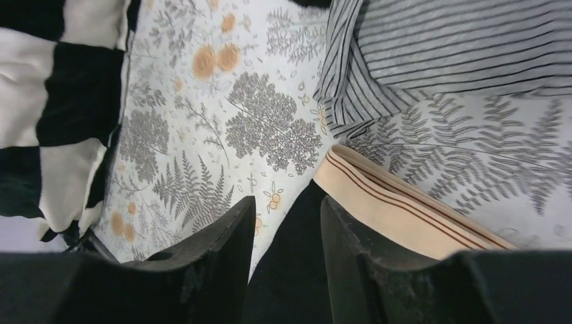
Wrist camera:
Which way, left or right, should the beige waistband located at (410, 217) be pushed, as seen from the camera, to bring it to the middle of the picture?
left
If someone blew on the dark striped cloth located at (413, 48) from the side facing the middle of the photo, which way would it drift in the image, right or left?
right
